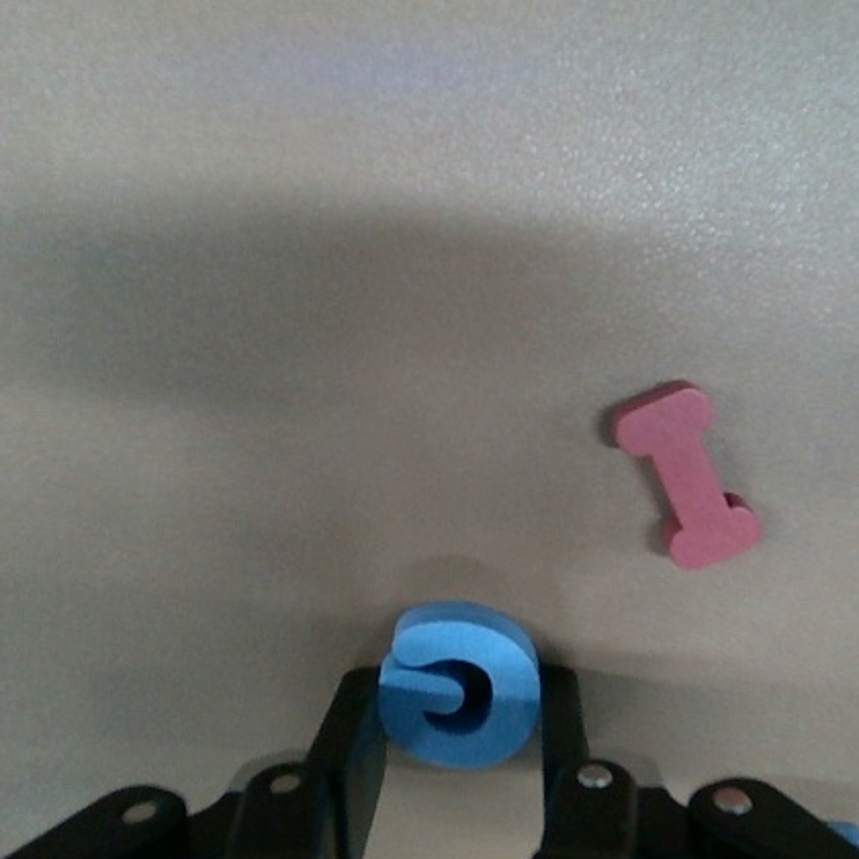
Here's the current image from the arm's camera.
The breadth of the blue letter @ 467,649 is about 0.030 m.
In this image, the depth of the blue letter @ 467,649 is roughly 0.141 m.
